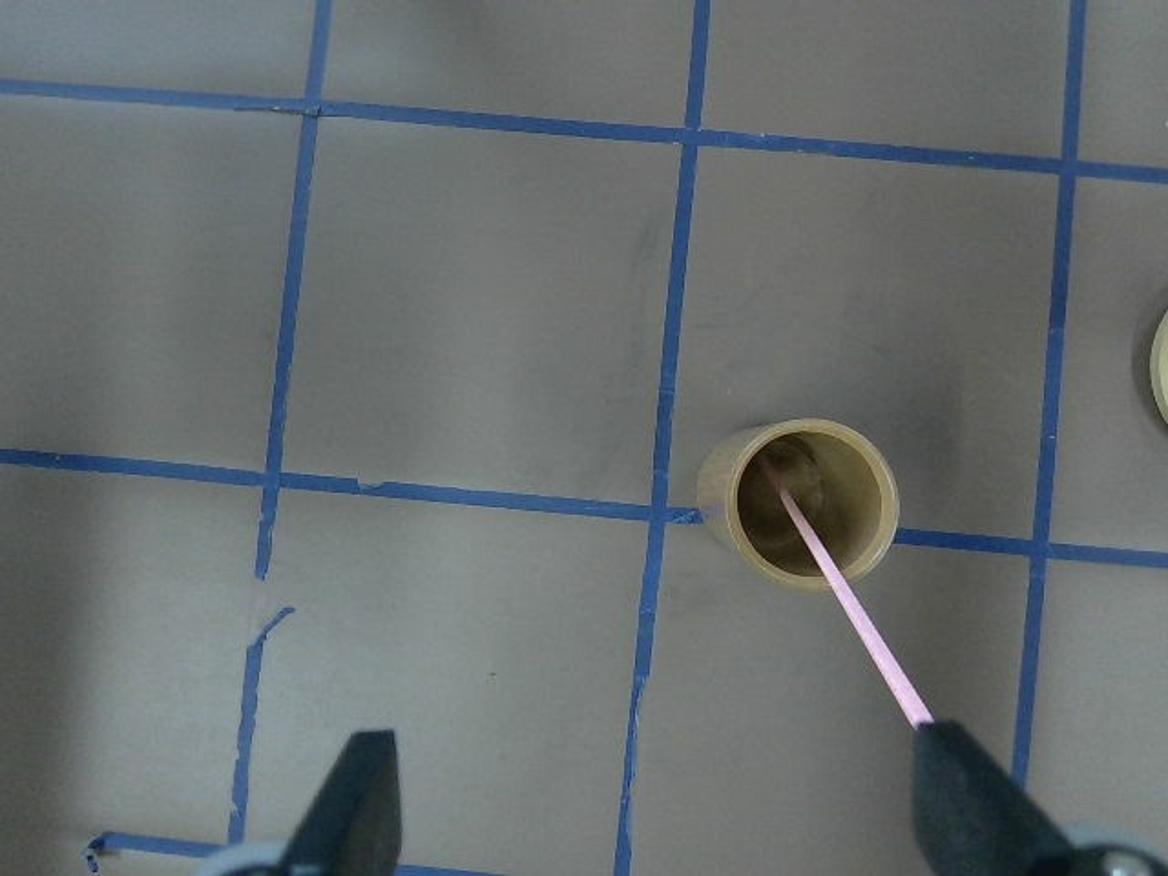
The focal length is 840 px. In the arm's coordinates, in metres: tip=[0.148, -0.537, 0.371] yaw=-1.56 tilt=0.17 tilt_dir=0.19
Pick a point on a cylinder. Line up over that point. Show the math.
Cylinder: at (833, 469)
Spot straight below the gripper: (628, 575)
Error right in the picture: about 0.118 m
Error up in the picture: about 0.062 m
Picture right, in the arm's axes = (cos(yaw), sin(yaw)) = (cos(-1.56), sin(-1.56)) = (0.011, -1.000)
Picture up, in the arm's axes = (-sin(yaw), cos(yaw)) = (1.000, 0.011)
Move = error right * picture right + error up * picture up = 0.118 * (0.011, -1.000) + 0.062 * (1.000, 0.011) = (0.063, -0.117) m
New position = tip + move = (0.148, -0.537) + (0.063, -0.117) = (0.211, -0.654) m
Distance to move = sqrt(0.063^2 + (-0.117)^2) = 0.133 m
Lined up to begin with (within 0.02 m)? 0.133 >= 0.02, so no
